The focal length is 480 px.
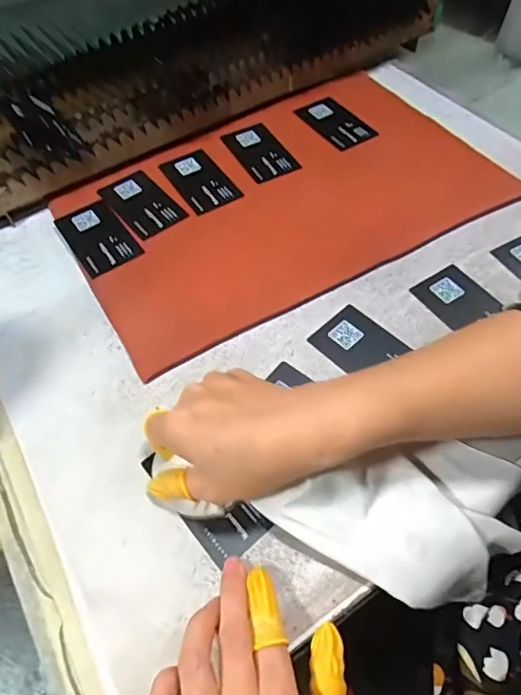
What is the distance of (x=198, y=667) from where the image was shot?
8.58 inches

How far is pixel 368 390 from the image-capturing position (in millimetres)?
255

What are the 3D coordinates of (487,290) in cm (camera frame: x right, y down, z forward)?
(18.4, -4.6, 38.5)

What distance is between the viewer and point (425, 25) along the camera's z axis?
0.58 metres

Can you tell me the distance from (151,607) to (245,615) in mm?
59

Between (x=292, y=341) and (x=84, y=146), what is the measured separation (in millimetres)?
271

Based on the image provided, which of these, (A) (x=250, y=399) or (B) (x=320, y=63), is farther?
(B) (x=320, y=63)

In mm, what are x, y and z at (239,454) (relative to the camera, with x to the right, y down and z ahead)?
(-11, 56, 249)

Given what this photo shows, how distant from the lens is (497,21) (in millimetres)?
837

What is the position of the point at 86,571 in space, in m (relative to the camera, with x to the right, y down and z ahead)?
(-0.102, 0.131, 0.280)

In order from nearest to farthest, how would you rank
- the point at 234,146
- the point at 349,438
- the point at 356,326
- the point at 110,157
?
the point at 349,438 → the point at 356,326 → the point at 110,157 → the point at 234,146

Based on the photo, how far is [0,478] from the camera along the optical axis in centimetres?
31.4

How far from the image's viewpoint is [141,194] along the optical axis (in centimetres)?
45.9

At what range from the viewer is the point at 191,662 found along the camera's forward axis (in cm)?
21.9

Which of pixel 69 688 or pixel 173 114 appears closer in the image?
pixel 69 688

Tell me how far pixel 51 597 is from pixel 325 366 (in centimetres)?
22.6

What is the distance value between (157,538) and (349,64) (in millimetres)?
550

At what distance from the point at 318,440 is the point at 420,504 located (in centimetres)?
8.7

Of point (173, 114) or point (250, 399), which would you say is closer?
point (250, 399)

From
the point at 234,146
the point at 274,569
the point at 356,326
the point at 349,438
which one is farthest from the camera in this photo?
the point at 234,146

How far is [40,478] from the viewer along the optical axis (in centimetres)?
31.3

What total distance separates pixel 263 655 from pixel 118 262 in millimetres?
311

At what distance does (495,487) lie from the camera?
0.973 feet
